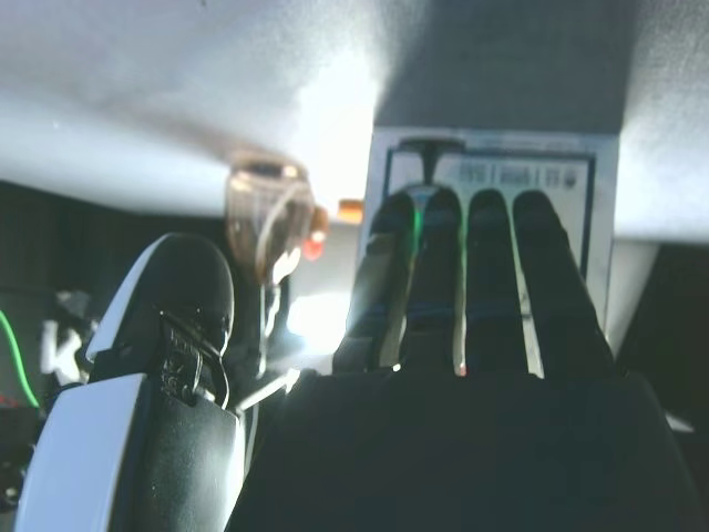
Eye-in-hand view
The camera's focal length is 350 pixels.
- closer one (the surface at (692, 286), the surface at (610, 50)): The surface at (610, 50)
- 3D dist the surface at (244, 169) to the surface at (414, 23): 24 centimetres
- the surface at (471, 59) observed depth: 14 centimetres
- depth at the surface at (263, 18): 13 centimetres
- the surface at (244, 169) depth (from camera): 32 centimetres
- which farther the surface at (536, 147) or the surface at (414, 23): The surface at (536, 147)
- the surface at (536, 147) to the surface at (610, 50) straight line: 7 centimetres
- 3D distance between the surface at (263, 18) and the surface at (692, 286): 73 centimetres
